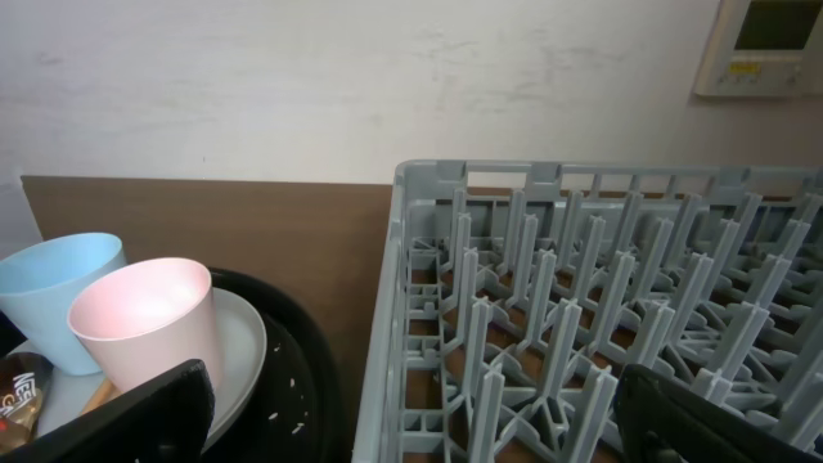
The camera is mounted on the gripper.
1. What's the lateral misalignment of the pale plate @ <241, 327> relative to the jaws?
0.137 metres to the left
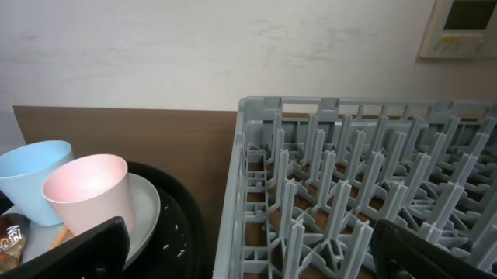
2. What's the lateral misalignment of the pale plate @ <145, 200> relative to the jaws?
0.136 metres to the left
